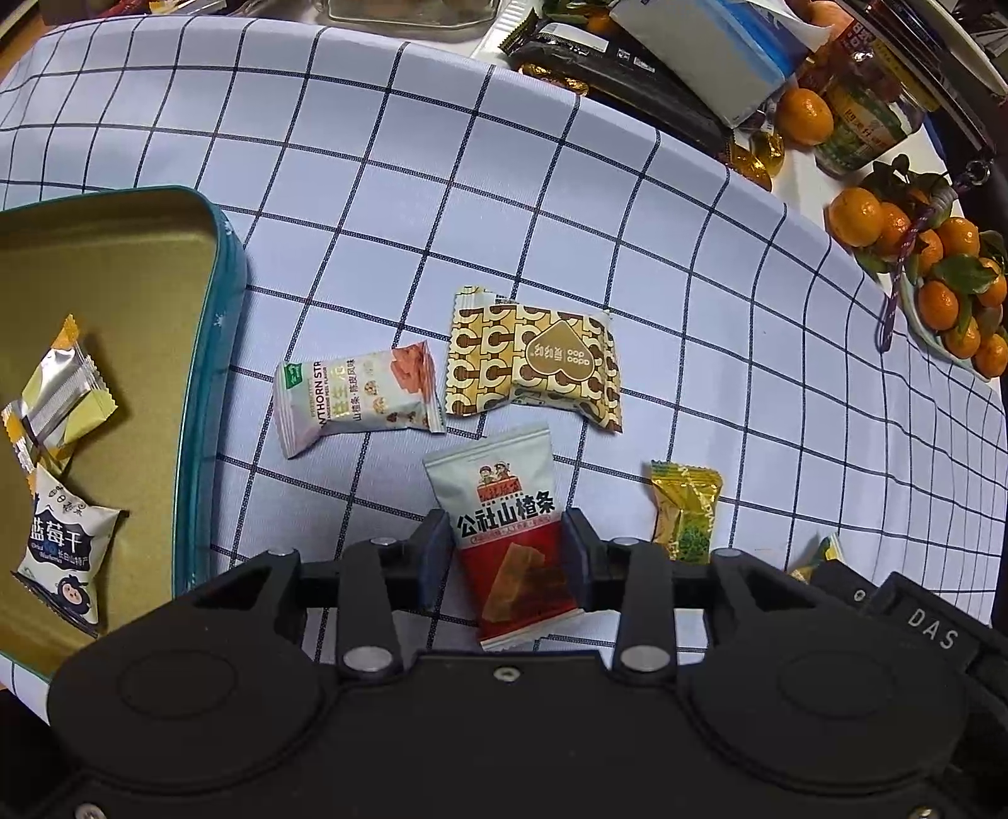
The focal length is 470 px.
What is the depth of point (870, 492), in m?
0.211
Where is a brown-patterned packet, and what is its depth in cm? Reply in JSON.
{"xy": [509, 353], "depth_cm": 16.5}
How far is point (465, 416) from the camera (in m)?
0.175
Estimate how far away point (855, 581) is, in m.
0.137
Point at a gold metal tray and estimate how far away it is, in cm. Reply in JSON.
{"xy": [131, 263], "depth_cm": 15.4}
